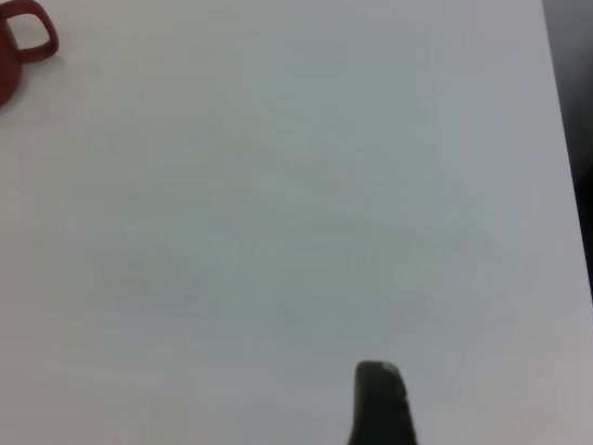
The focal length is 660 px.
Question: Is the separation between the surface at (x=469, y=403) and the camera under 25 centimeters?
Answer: no

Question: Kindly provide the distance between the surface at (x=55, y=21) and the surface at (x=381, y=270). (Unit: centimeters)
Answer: 37.3 centimeters

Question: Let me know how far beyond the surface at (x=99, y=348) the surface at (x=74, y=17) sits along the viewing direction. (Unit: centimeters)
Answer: 15.1 centimeters

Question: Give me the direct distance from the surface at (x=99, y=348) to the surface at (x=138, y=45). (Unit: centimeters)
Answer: 29.0 centimeters

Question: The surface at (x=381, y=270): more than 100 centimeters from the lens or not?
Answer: no

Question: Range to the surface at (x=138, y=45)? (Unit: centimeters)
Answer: 60.2 centimeters

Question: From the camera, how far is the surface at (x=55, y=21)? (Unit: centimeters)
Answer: 60.3 centimeters

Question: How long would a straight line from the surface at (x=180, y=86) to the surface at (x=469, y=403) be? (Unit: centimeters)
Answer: 35.2 centimeters

